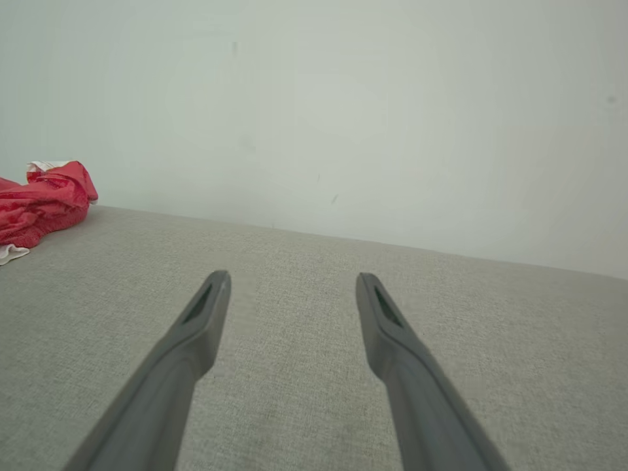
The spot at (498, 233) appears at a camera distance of 56.8 centimetres.
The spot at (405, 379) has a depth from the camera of 7.2 centimetres.
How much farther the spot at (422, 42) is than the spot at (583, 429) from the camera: 30.0 centimetres.
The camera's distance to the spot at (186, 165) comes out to 63.8 centimetres.
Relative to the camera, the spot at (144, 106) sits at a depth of 61.0 centimetres.
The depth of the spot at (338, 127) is 55.6 centimetres.
